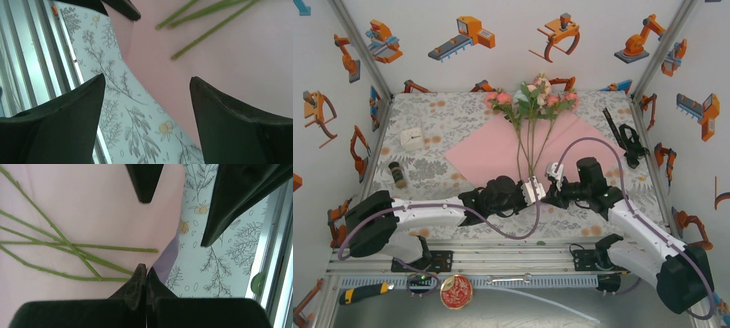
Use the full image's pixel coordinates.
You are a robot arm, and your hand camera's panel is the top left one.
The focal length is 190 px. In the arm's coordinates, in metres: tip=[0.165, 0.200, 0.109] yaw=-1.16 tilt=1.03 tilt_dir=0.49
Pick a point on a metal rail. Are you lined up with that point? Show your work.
Metal rail: pixel (29, 51)
Spot straight below the gripper: (157, 82)
Gap right in the image ~ -0.184 m
Gap up in the image ~ 0.044 m
Image right, in the arm's axes = (cos(yaw), sin(yaw)) = (cos(-1.16), sin(-1.16)) = (0.399, -0.917)
Image up, in the arm's axes = (-sin(yaw), cos(yaw)) = (0.917, 0.399)
Move = gap right * image right + gap up * image up = -0.184 * (0.399, -0.917) + 0.044 * (0.917, 0.399) = (-0.033, 0.186) m
Target = tip + move = (0.165, 0.200) + (-0.033, 0.186) = (0.132, 0.386) m
Distance to move = sqrt((-0.033)**2 + 0.186**2) = 0.189 m
Lined up (within 0.02 m)? 0.189 >= 0.02, so no
